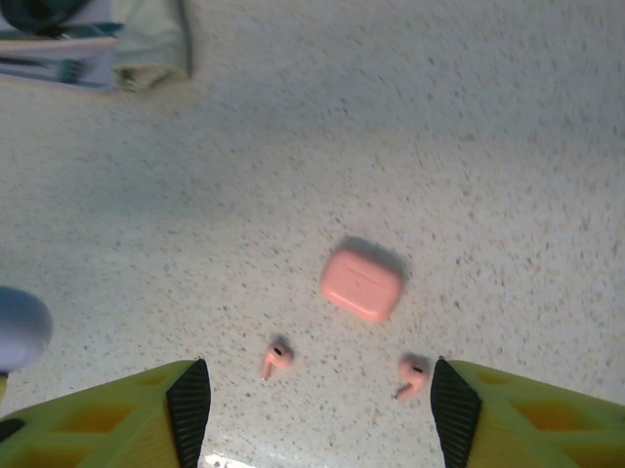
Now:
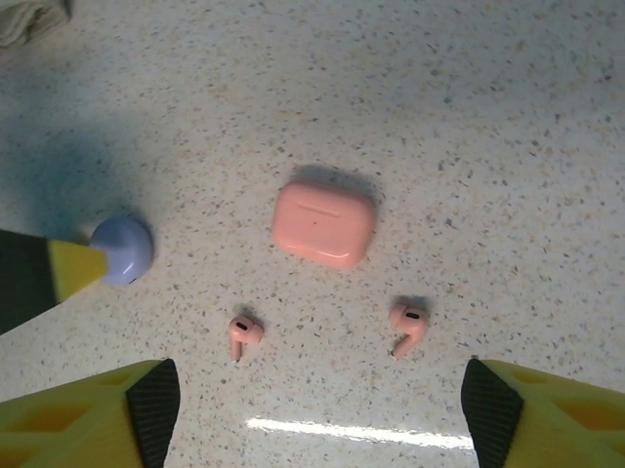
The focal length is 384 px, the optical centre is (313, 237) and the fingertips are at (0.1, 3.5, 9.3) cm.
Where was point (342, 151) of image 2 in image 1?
[385, 233]
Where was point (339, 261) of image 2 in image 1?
[368, 316]
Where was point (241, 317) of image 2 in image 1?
[277, 344]
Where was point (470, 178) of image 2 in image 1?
[478, 275]
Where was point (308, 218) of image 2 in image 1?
[352, 278]
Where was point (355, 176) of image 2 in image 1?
[392, 254]
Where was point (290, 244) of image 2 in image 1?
[334, 295]
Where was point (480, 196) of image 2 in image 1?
[483, 290]
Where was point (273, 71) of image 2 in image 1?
[344, 161]
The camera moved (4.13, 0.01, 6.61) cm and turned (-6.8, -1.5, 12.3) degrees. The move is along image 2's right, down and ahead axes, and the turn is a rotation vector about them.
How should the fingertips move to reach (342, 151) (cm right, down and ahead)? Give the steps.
In image 1: (385, 233)
Lens distortion: small
With the camera's turn undone = (385, 233) rotated by (6.8, 1.5, -12.3) degrees = (389, 171)
Disparity in x = 389 - 342 = 47 px
Pixels from centre = 389 - 313 = 76 px
Depth = (focal length * move right - pixels from centre * move ahead) / disparity = (384 * 4.13 - 76 * 6.61) / 47 = (1585.92 - 502.36) / 47 = 1083.56 / 47 = 23.1 cm
Right of the camera = (x - centre x) * depth / focal length = (342 - 313) * 23.1 / 384 = 1.7 cm
Down from the camera = (y - centre y) * depth / focal length = (151 - 237) * 23.1 / 384 = -5.2 cm
From the fingertips = (right, down, depth) - fingertips = (1.7, -5.2, 23.1) - (0.1, 3.5, 9.3) = (1.6, -8.7, 13.8) cm
Between the fingers? no
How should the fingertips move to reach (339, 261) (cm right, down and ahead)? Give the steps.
In image 1: (368, 316)
Lens distortion: small
With the camera's turn undone = (368, 316) rotated by (6.8, 1.5, -12.3) degrees = (388, 256)
Disparity in x = 388 - 339 = 49 px
Pixels from centre = 388 - 313 = 75 px
Depth = (focal length * move right - pixels from centre * move ahead) / disparity = (384 * 4.13 - 75 * 6.61) / 49 = (1585.92 - 495.75) / 49 = 1090.17 / 49 = 22.2 cm
Right of the camera = (x - centre x) * depth / focal length = (339 - 313) * 22.2 / 384 = 1.5 cm
Down from the camera = (y - centre y) * depth / focal length = (261 - 237) * 22.2 / 384 = 1.4 cm
From the fingertips = (right, down, depth) - fingertips = (1.5, 1.4, 22.2) - (0.1, 3.5, 9.3) = (1.4, -2.1, 12.9) cm
Between the fingers? no
